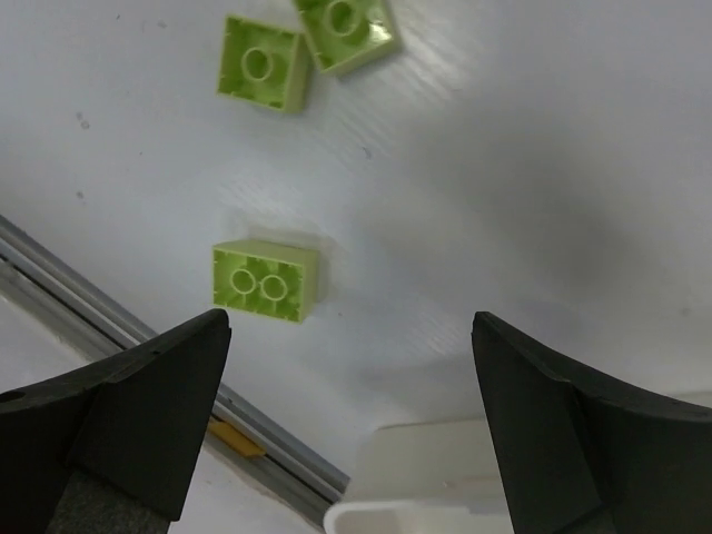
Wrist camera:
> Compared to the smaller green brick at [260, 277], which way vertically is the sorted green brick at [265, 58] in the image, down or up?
Up.
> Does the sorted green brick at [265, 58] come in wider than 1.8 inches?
Nope.
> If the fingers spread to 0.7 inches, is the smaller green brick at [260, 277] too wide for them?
Yep.
